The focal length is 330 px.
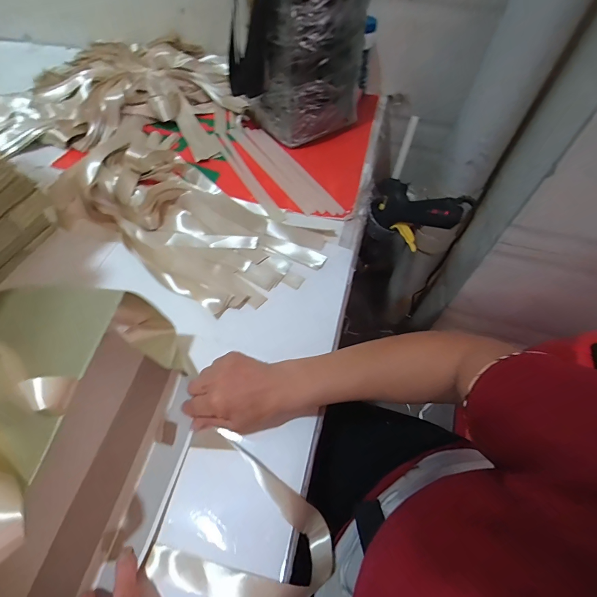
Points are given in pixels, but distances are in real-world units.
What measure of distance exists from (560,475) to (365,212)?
1.440ft

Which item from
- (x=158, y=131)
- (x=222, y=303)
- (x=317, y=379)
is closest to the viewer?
(x=317, y=379)

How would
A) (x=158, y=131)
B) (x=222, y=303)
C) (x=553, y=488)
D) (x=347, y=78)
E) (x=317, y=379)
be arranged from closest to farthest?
1. (x=553, y=488)
2. (x=317, y=379)
3. (x=222, y=303)
4. (x=347, y=78)
5. (x=158, y=131)

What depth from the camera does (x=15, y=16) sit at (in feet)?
2.847

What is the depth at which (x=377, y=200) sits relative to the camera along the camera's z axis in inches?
24.08

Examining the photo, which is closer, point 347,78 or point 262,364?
point 262,364

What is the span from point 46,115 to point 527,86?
91.3 cm

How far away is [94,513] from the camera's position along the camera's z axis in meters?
0.348

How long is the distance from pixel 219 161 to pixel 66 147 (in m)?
0.318

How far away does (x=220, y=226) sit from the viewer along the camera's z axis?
53.6cm

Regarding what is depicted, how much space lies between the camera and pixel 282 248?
50.8 cm

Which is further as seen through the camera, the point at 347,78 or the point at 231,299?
the point at 347,78

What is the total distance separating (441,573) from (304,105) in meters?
0.661

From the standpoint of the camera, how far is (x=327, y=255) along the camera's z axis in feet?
1.671

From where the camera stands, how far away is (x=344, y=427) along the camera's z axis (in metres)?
0.480

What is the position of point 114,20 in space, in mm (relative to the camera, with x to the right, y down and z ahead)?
(-471, -710, 812)

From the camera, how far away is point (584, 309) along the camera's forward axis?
845mm

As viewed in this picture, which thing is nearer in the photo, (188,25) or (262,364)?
(262,364)

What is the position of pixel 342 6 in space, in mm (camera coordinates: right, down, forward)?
(66, -448, 501)

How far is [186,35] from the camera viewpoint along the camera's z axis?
794 millimetres

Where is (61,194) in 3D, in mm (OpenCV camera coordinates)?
(-409, -179, 553)

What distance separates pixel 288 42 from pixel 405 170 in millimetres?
445

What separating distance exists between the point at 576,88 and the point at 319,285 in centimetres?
44.6
